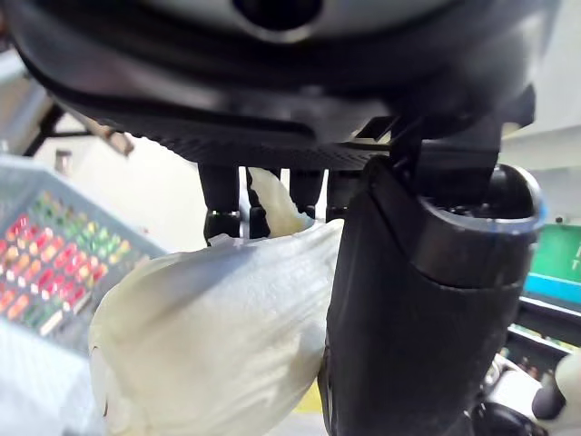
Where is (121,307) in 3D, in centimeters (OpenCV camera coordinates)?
(-6.2, 2.6, 9.3)

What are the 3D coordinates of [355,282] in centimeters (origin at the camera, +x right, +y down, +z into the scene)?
(1.2, 1.2, 6.3)

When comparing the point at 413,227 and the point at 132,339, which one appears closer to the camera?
the point at 413,227

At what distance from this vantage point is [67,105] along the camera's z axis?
0.051m

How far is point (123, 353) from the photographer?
0.291 ft

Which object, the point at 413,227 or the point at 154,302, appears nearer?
the point at 413,227

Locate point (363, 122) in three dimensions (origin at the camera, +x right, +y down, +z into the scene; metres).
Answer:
(0.012, -0.021, 0.051)

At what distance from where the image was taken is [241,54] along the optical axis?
0.041 metres

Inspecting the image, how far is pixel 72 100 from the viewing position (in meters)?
0.049

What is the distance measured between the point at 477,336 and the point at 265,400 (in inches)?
2.74

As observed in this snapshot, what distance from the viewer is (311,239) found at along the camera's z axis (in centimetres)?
11.4

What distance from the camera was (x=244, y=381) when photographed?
8.9 centimetres

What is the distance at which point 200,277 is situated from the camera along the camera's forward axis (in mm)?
97

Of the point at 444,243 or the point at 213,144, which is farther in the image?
the point at 213,144

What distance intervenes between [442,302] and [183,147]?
73mm

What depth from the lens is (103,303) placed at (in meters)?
0.096

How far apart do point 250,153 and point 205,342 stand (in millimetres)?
63

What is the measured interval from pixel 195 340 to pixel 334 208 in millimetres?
79

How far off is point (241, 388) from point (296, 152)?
0.076 metres

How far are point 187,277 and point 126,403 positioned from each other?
0.043 metres

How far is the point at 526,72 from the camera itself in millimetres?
41
